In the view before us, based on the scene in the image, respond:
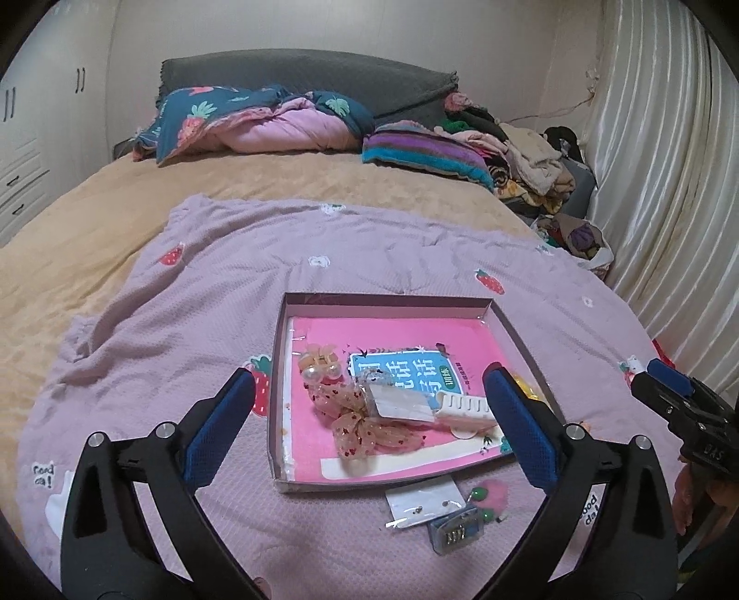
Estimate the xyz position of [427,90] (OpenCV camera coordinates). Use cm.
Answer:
(41.4, -143.3, 160.2)

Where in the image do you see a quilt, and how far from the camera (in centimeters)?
(277, 124), 99.6 centimeters

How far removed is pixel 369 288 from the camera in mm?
421

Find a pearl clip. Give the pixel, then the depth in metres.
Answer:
[319,367], 0.275 metres

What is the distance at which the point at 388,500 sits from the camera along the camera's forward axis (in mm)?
194

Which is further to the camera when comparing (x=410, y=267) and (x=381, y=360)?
(x=410, y=267)

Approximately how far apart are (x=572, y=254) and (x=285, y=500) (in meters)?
1.69

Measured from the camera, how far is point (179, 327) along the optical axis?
286 mm

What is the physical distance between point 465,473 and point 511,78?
2.60 metres

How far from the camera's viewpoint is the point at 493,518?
0.17 meters

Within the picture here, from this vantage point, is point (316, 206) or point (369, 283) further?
point (316, 206)

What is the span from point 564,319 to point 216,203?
743 millimetres

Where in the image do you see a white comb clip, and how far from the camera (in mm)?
(464, 408), 246 mm

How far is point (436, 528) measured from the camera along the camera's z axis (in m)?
0.16

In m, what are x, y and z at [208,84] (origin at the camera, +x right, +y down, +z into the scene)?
(-1.089, -1.420, 1.301)

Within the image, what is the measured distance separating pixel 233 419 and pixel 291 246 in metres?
0.41

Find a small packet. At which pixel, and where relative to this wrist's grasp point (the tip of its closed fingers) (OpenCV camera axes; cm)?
(457, 531), offset (7.3, 16.0, 3.3)

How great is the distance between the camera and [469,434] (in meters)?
0.26

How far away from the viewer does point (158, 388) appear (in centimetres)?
23.2

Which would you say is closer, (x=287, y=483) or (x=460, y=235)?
(x=287, y=483)

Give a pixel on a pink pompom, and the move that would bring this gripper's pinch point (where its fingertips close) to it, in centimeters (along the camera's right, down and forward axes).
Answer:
(497,494), offset (11.2, 14.0, 5.3)

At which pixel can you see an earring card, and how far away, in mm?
(423, 503), 189 mm

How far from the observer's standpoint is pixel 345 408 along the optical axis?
239 mm
